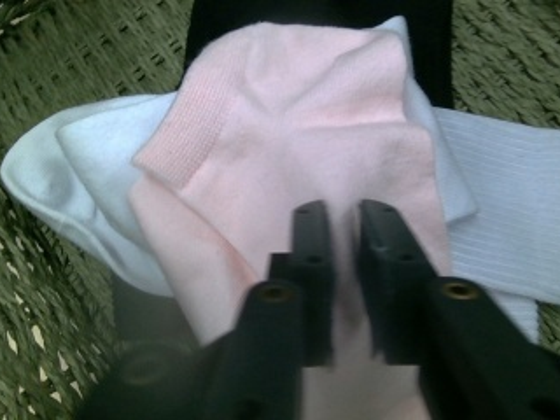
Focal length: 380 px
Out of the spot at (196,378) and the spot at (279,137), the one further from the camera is the spot at (279,137).
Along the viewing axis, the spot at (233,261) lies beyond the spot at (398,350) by 3 centimetres.
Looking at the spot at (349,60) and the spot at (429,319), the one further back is the spot at (349,60).
